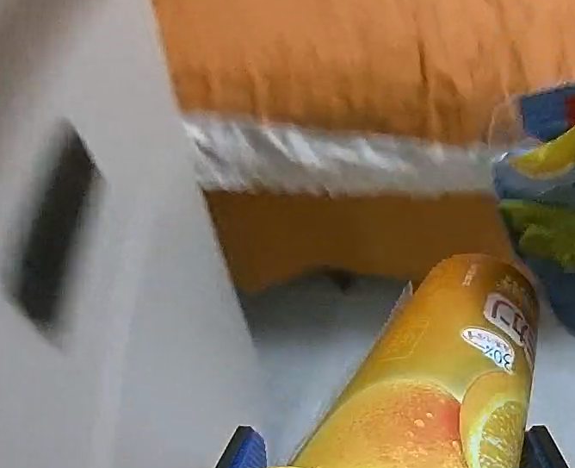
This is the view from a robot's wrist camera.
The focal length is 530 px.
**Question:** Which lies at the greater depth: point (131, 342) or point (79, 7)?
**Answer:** Point (131, 342)

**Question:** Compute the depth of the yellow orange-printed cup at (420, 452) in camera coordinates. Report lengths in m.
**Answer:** 0.081 metres

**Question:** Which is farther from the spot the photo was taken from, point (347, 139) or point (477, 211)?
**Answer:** Point (477, 211)

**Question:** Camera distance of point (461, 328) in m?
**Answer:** 0.111 metres

